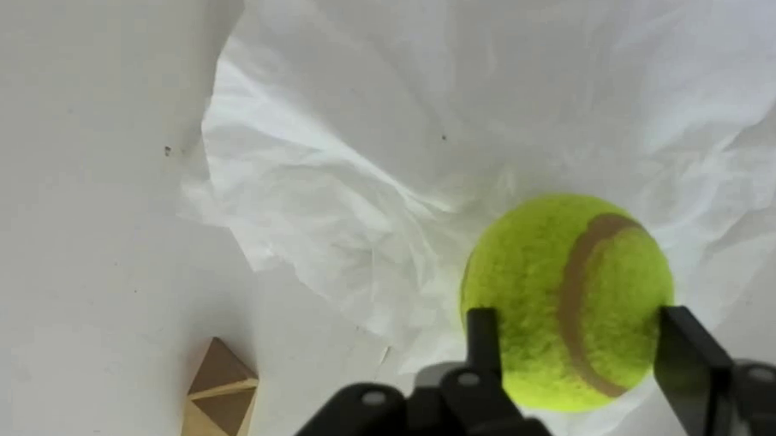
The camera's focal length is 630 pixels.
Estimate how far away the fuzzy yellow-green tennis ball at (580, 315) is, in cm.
17.1
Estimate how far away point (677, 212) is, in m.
0.224
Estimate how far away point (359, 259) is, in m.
0.228
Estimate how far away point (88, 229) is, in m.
0.234
